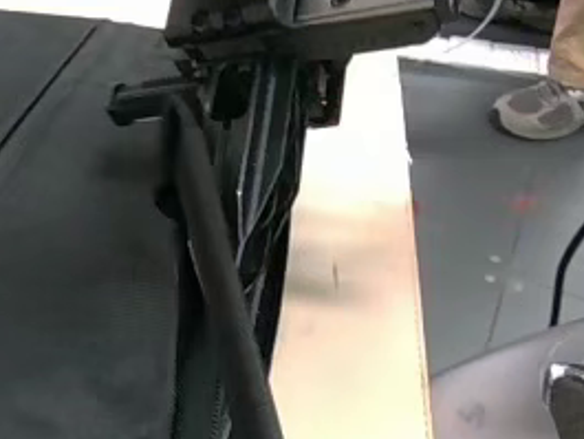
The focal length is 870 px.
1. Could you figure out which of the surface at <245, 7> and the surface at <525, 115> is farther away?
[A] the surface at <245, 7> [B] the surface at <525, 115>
B
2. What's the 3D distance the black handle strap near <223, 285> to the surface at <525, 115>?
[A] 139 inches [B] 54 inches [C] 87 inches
B
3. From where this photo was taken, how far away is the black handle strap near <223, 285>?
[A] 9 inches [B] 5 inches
A
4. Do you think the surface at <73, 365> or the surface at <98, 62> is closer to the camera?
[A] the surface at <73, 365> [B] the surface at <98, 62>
A
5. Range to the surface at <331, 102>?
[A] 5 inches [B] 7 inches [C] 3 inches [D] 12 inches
D
